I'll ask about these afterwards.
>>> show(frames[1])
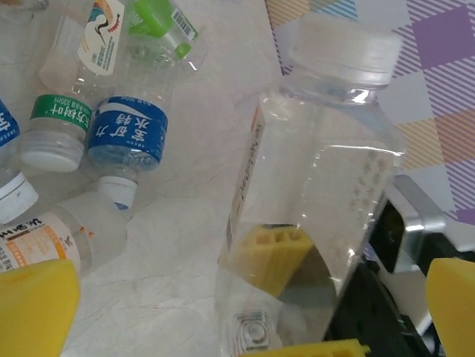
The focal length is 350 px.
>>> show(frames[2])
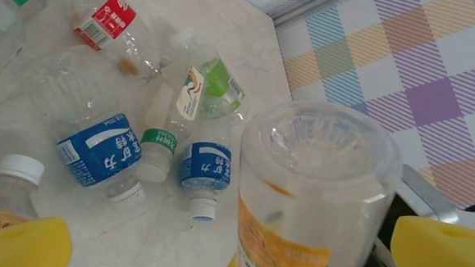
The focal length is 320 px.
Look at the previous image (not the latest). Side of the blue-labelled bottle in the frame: left.
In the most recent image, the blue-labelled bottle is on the left.
